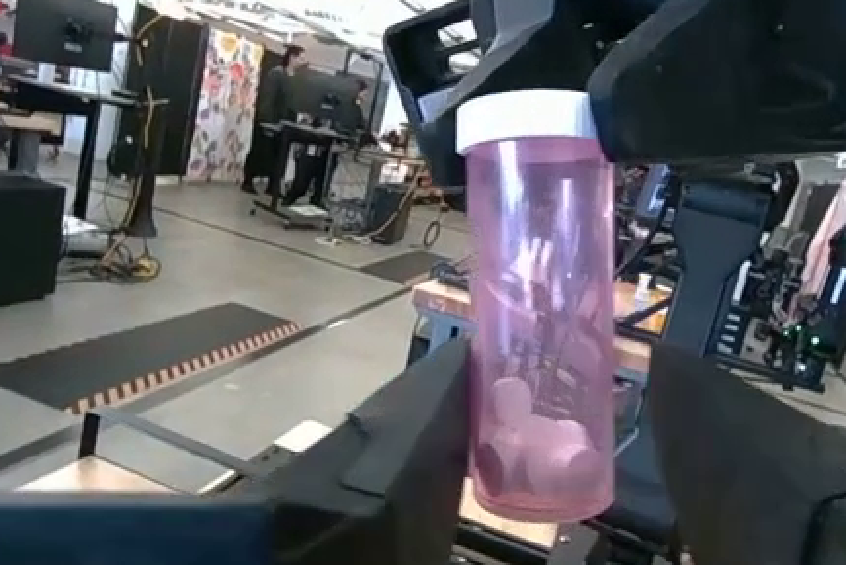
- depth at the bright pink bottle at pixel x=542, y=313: 0.10 metres
